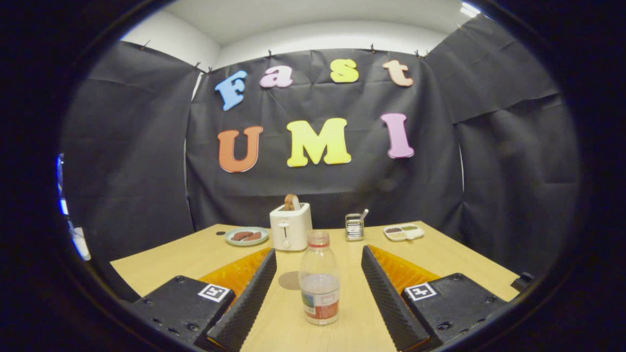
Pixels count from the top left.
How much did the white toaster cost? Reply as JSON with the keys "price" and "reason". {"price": null, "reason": "The photo doesn't show what the toaster cost, so I can't tell."}
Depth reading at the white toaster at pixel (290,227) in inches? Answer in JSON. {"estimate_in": 22.6}
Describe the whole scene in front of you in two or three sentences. A light wooden table holds a clear plastic bottle, a white toaster with bread in it, a plate of food and a few other small items. Black fabric hangs behind and beside the table, with big colourful letters spelling "Fast UMI" on it. The two jaws of my gripper reach in from the left and right near the bottle.
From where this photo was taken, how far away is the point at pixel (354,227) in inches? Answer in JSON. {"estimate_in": 26.5}
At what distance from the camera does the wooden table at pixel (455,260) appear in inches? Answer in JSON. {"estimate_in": 13.3}
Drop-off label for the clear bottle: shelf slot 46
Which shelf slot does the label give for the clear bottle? Shelf slot 46.
